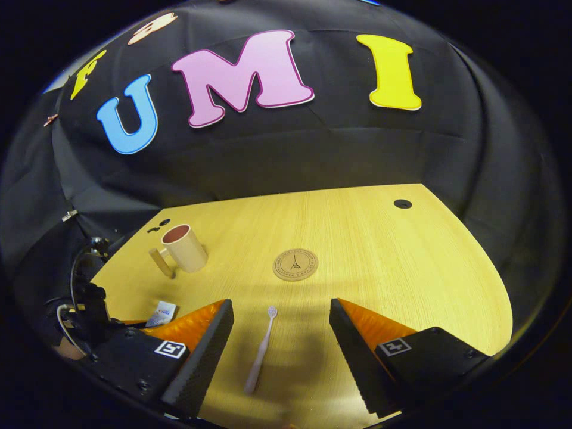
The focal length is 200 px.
Operator: i need the depth for the point at (176, 235)
Report lengths in inches.
Robot: around 14.7 inches
Operator: Tell me how far into the scene the toothpaste @ (161, 311) sits, measured from the camera. Report lengths in inches.
Robot: around 10.5 inches
Operator: Give the depth of the cup @ (184, 248) relative to the camera. Report lengths in inches.
Robot: around 13.5 inches
Operator: How far is it from the toothpaste @ (161, 311) over to the cup @ (184, 248)? Report lengths in inches.
Robot: around 6.2 inches
Operator: Depth estimate for the point at (168, 146), please. Report lengths in inches.
Robot: around 20.5 inches
Operator: Would the point at (382, 166) be more than 8 inches from the camera in this shot? Yes or no?
Robot: yes
Operator: How far from the camera would you say the coaster @ (295, 264) is? Report lengths in inches.
Robot: around 13.8 inches
Operator: Pick the nearer of the point at (361, 163) and the point at (389, 312).
Robot: the point at (389, 312)
